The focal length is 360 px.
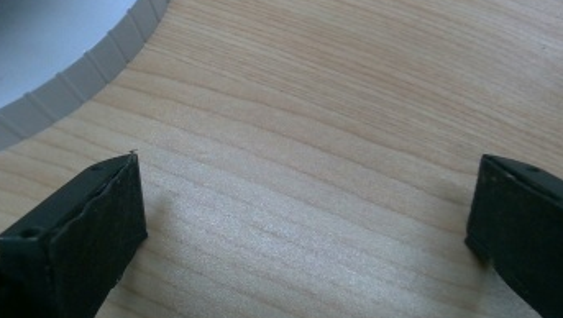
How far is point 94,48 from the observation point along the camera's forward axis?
0.104 meters

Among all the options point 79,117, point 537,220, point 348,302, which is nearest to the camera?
point 537,220

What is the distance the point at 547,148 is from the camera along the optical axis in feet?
0.355

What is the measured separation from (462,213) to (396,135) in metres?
0.029

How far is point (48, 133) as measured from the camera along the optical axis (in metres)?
0.108

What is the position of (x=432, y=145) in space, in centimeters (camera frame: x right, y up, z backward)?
(4.5, 0.4, -10.8)

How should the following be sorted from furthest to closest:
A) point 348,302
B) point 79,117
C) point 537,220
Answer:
point 79,117 → point 348,302 → point 537,220

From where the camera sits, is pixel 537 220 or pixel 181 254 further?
pixel 181 254

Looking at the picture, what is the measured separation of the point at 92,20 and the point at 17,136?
42mm

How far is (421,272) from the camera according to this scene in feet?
0.307

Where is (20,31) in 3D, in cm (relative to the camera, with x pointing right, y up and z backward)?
(-8.1, 3.9, -10.6)

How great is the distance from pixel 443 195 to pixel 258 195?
0.052 metres

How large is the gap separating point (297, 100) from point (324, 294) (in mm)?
58

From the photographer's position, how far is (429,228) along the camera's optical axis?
0.322 ft

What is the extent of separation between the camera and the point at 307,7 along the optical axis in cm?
13.0

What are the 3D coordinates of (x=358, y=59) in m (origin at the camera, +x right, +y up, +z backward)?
(0.026, 0.034, -0.121)

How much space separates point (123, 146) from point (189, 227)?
33mm

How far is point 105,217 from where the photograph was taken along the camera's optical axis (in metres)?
0.068

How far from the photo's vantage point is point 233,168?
0.104m

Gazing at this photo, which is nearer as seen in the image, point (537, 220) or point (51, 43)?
point (537, 220)

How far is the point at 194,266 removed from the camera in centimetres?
9.3

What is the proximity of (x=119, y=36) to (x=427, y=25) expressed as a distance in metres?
0.106
